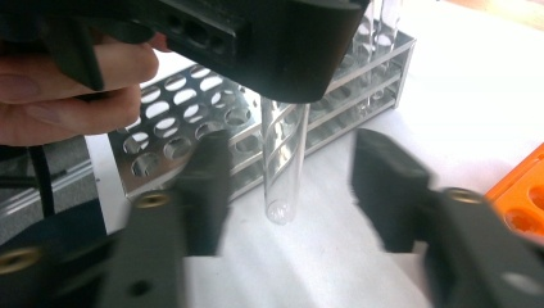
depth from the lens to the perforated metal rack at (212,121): 7.8 inches.
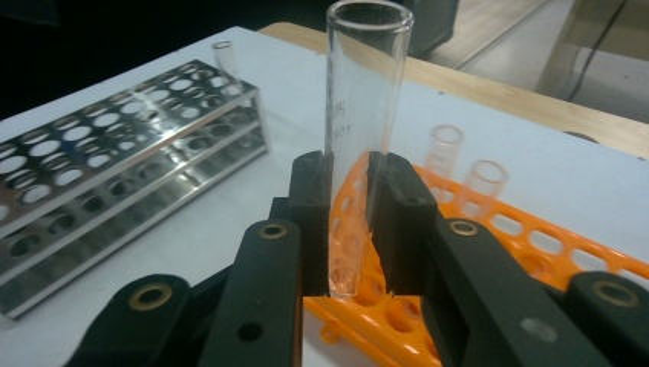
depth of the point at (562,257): 7.3 inches.
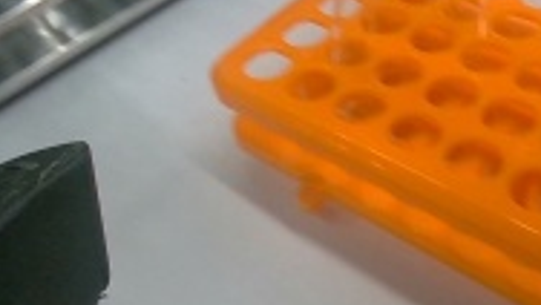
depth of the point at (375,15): 9.6 inches.
